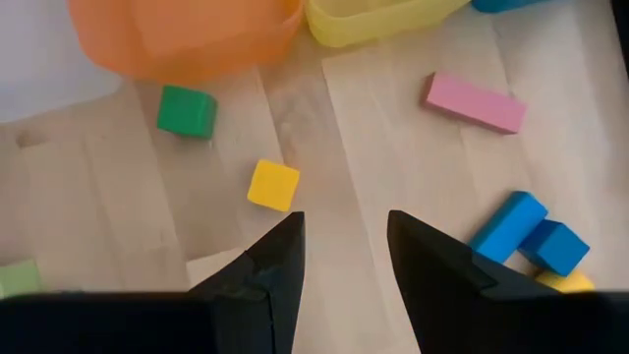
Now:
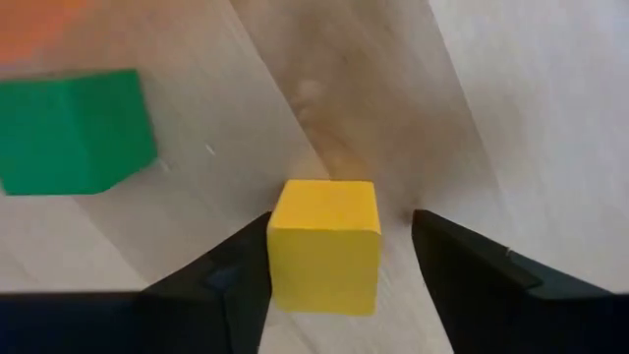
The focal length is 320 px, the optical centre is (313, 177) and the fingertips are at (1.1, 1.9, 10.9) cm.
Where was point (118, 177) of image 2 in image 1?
[204, 134]
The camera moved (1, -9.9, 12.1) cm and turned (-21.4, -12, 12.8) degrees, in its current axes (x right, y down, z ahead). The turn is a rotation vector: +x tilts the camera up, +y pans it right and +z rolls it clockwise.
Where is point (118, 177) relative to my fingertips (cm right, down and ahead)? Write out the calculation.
In image 1: (204, 134)
Lens distortion: small
Corrected for the turn = (204, 134) rotated by (21.4, 12, -12.8) degrees = (246, 27)
Disparity in y = 27 − 177 = -150 px
Pixels from centre = 27 − 177 = -150 px
Depth = (focal length × move down − pixels from centre × move ahead) ÷ disparity = (320 × (-9.9) − (-150) × 12.1) ÷ (-150) = (-3168 − (-1815)) ÷ (-150) = -1353 ÷ (-150) = 9.0 cm
Right of the camera = (x − centre x) × depth ÷ focal length = (118 − 313) × 9.0 ÷ 320 = -5.5 cm
Down from the camera = (y − centre y) × depth ÷ focal length = (177 − 177) × 9.0 ÷ 320 = 0.0 cm
Offset = (right, down, depth) − fingertips = (-5.5, 0.0, 9.0) − (1.1, 1.9, 10.9) = (-6.6, -1.9, -1.9) cm
Between the fingers? no
